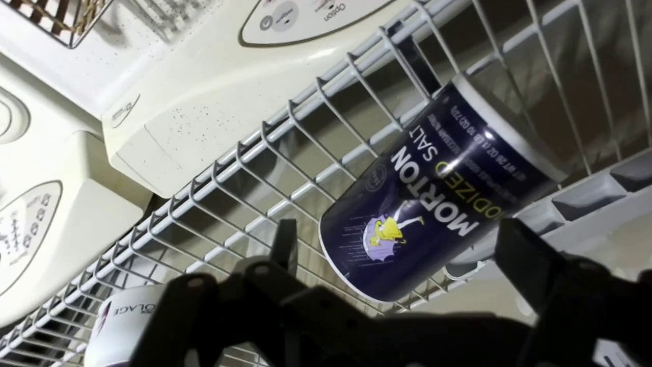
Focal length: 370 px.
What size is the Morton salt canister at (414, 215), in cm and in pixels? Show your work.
True span ≈ 13.4 cm
Opposite edges: (345, 281), (511, 125)
Span in the image = √((511 − 345)² + (281 − 125)²) = 228 px
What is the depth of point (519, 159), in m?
0.18
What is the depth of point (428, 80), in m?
0.24
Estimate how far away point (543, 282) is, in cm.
12.7
